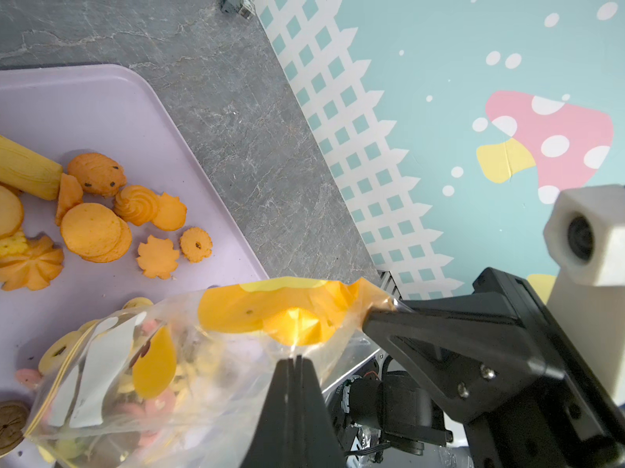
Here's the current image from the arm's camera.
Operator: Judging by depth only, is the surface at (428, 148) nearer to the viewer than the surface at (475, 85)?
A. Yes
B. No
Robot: B.
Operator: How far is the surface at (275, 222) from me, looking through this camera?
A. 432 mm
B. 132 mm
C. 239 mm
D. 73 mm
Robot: A.
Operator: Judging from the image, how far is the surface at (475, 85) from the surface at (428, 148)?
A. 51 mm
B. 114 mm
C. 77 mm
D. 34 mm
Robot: B.
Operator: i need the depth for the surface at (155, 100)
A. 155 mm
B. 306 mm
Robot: B.
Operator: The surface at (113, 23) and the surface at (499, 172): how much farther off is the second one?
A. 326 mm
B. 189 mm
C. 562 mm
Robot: B.
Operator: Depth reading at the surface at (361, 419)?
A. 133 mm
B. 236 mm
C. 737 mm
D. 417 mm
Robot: D.
